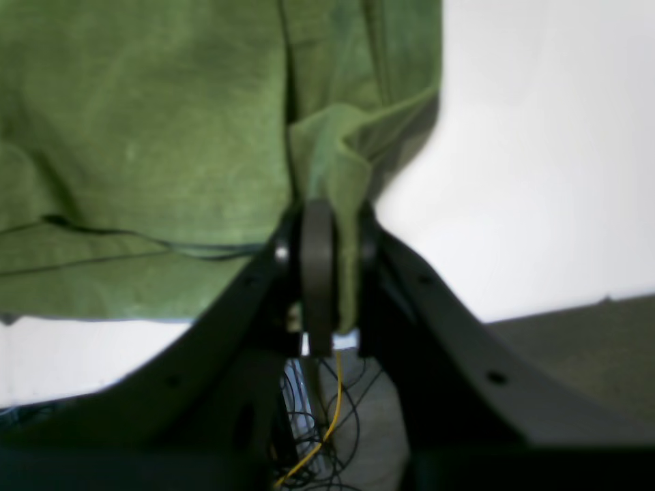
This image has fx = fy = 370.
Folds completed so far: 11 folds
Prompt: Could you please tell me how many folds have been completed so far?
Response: So far, 11 folds have been completed.

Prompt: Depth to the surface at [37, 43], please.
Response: roughly 17.6 centimeters

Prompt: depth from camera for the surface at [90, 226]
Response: roughly 17.2 centimeters

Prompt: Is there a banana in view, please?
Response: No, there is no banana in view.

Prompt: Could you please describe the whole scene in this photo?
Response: A dark gripper is reaching over a white surface and holding part of a piece of green fabric between its fingers. The rest of the fabric is spread out with folds across the upper left. Below the edge of the white surface there is a grey-brown area with dark, tangled cables and a yellow one.

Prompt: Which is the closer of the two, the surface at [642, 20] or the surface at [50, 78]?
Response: the surface at [642, 20]

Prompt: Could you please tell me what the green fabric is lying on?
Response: The green fabric is lying on a white surface.

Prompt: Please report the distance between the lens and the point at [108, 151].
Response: roughly 16.8 centimeters

